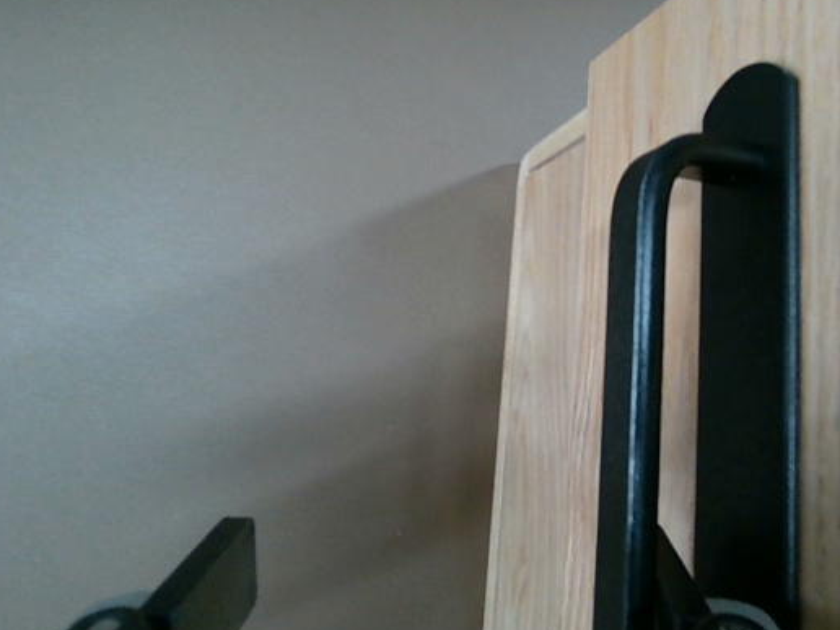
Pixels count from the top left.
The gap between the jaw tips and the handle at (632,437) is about 62 millimeters.
